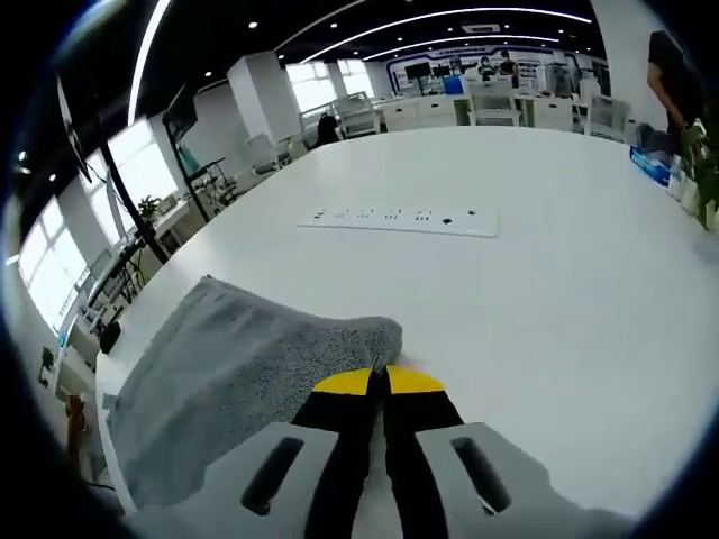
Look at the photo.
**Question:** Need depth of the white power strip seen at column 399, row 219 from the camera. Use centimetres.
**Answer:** It's 29.2cm away.

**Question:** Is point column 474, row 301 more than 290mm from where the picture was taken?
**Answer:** No.

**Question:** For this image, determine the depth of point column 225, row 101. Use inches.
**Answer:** The camera is 129.0in from point column 225, row 101.

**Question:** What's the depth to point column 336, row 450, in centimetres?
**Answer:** 5.1cm, roughly.

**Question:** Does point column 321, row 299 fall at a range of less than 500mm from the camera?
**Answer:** Yes.

